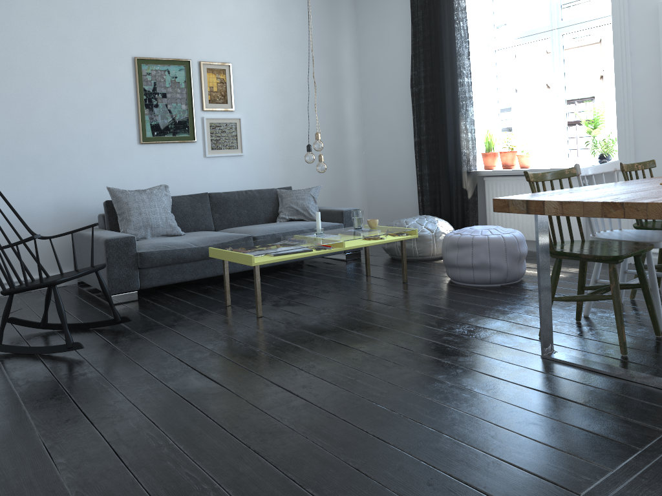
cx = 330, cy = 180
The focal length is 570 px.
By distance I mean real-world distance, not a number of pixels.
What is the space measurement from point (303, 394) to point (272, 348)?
2.07 ft

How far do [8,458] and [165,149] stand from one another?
3842 millimetres

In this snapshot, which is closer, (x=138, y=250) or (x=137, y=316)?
(x=137, y=316)

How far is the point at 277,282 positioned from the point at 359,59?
3426 mm

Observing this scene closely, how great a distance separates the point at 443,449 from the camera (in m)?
1.79

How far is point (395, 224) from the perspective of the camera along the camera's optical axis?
526cm

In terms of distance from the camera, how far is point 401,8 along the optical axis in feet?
20.8

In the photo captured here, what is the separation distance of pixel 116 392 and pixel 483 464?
155 cm

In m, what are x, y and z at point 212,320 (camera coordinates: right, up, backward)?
(-0.73, -0.86, -3.51)

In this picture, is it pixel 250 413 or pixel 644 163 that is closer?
pixel 250 413

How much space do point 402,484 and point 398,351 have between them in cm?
113

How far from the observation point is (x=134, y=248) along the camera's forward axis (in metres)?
4.16

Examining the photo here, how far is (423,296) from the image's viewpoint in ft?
12.4

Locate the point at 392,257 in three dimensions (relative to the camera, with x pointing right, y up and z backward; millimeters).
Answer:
(576, -721, -5311)

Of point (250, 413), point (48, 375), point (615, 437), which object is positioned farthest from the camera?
point (48, 375)

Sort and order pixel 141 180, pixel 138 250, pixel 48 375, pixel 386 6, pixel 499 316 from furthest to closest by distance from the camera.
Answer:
pixel 386 6, pixel 141 180, pixel 138 250, pixel 499 316, pixel 48 375

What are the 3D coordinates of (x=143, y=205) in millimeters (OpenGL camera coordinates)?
(-1550, -211, -4699)

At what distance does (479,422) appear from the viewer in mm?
1953

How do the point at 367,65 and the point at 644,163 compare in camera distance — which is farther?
the point at 367,65

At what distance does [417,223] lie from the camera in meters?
5.19

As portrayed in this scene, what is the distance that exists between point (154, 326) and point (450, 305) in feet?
5.92

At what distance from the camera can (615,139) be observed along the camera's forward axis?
502cm

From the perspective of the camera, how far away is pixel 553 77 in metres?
5.43
